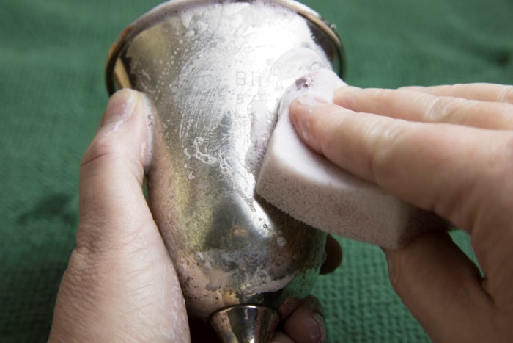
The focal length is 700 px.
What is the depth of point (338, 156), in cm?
23.4
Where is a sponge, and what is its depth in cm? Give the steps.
Location: (330, 183)
Opposite edges: (275, 128), (396, 247)
Apparent span = √((396 - 275)² + (247 - 128)²) = 170 px
True span ≈ 5.8 cm
Distance from the camera = focal length · true span / apparent span = 700 · 5.8 / 170 = 23.9 cm
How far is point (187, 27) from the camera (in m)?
0.28
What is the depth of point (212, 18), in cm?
28.4
